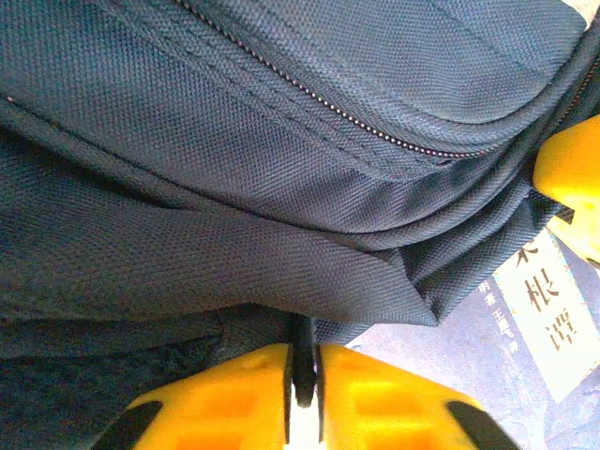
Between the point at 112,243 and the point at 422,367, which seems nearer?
the point at 112,243

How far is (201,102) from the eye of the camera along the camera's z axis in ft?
0.246

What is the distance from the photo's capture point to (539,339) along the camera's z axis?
0.159m

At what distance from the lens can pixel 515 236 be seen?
0.405 ft

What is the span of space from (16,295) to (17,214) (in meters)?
0.016

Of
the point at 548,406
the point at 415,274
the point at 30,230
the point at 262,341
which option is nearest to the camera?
the point at 30,230

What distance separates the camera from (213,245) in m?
0.079

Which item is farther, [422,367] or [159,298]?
[422,367]

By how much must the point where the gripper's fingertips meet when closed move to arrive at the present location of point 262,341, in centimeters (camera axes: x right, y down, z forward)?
(-1.0, -0.5, 0.1)

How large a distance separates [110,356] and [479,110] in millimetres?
107

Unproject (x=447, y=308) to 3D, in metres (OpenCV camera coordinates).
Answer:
(0.050, 0.027, 0.124)

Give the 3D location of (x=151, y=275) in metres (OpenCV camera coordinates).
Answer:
(-0.029, 0.009, 0.073)

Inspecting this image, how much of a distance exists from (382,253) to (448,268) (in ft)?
0.095

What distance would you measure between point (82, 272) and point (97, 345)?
0.018m

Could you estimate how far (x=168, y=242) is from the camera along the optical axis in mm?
75

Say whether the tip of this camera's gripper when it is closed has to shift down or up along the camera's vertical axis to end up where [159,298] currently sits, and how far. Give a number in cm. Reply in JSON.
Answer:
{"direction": "up", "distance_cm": 2.0}

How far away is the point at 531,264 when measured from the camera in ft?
0.500

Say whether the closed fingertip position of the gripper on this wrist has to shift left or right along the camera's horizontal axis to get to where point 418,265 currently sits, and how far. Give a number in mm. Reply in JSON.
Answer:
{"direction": "right", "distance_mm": 39}

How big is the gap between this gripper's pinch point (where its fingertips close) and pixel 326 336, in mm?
13

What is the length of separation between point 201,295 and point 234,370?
0.017 metres

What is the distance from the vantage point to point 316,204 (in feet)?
0.313

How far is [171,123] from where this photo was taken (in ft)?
0.244

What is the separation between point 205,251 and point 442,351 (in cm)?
11.3

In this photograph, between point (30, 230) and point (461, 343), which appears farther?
point (461, 343)

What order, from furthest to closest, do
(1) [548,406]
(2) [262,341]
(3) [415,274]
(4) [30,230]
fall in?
(1) [548,406], (3) [415,274], (2) [262,341], (4) [30,230]

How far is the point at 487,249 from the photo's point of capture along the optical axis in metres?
0.124

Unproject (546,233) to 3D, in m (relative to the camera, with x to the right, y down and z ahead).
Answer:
(0.103, 0.003, 0.153)
